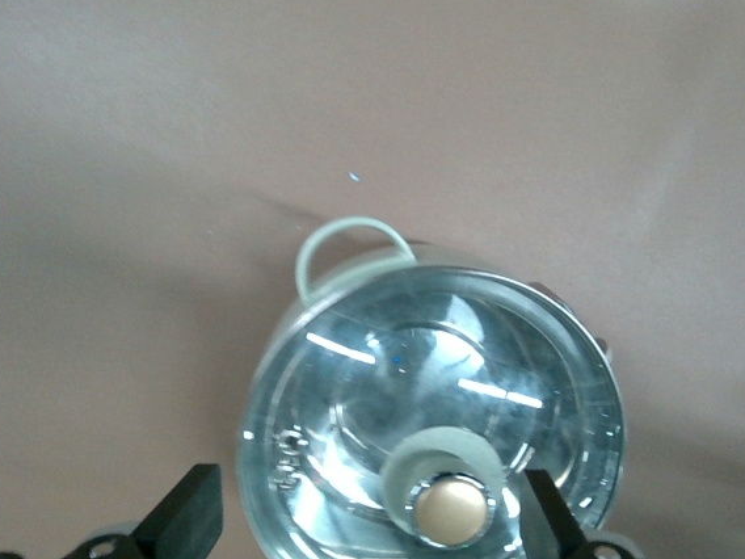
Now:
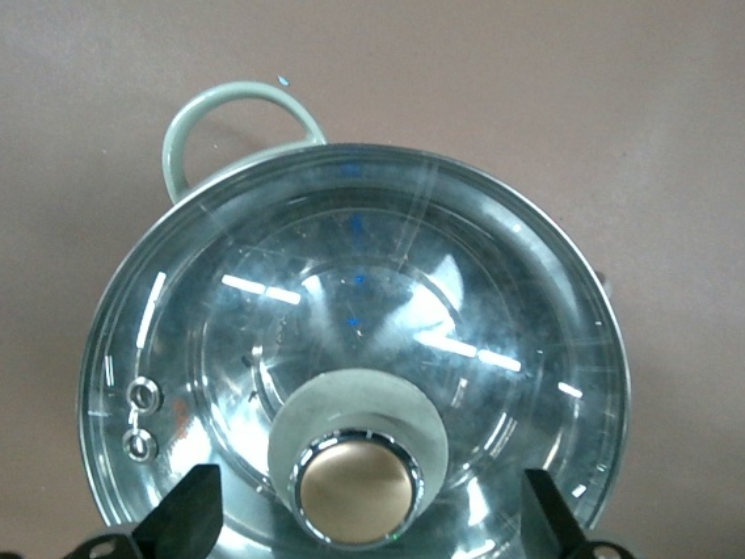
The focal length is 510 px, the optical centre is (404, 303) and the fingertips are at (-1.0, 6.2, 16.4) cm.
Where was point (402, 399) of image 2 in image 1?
[474, 447]
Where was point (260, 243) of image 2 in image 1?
[354, 321]
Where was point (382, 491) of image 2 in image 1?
[468, 511]
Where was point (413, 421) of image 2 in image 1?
[482, 462]
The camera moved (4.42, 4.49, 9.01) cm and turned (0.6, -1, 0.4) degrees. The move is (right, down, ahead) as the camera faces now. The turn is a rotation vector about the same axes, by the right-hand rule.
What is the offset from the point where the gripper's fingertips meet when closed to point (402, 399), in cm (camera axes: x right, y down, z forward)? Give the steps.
Match in image 1: (474, 447)
Lens distortion: small
Corrected for the turn = (474, 447) rotated by (-0.6, 1, -0.4) degrees = (484, 453)
Shift in x = 484 − 402 = 82 px
Pixels from centre = 484 − 404 = 80 px
Depth = (focal length × move right − pixels from centre × move ahead) ÷ shift = (510 × 4.42 − 80 × 9.01) ÷ 82 = (2254.2 − 720.8) ÷ 82 = 1533.4 ÷ 82 = 18.7 cm
Right of the camera = (x − centre x) × depth ÷ focal length = (402 − 404) × 18.7 ÷ 510 = -0.1 cm
Down from the camera = (y − centre y) × depth ÷ focal length = (399 − 303) × 18.7 ÷ 510 = 3.5 cm
Offset = (right, down, depth) − fingertips = (-0.1, 3.5, 18.7) − (-1.0, 6.2, 16.4) = (0.9, -2.7, 2.3) cm
Between the fingers? no
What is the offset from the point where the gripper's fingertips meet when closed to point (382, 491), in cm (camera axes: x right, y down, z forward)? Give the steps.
Match in image 1: (468, 511)
Lens distortion: small
Corrected for the turn = (468, 511) rotated by (-0.6, 1, -0.4) degrees = (479, 517)
Shift in x = 479 − 382 = 97 px
Pixels from centre = 479 − 404 = 75 px
Depth = (focal length × move right − pixels from centre × move ahead) ÷ shift = (510 × 4.42 − 75 × 9.01) ÷ 97 = (2254.2 − 675.75) ÷ 97 = 1578.45 ÷ 97 = 16.3 cm
Right of the camera = (x − centre x) × depth ÷ focal length = (382 − 404) × 16.3 ÷ 510 = -0.7 cm
Down from the camera = (y − centre y) × depth ÷ focal length = (491 − 303) × 16.3 ÷ 510 = 6.0 cm
Offset = (right, down, depth) − fingertips = (-0.7, 6.0, 16.3) − (-1.0, 6.2, 16.4) = (0.3, -0.2, -0.1) cm
Between the fingers? yes
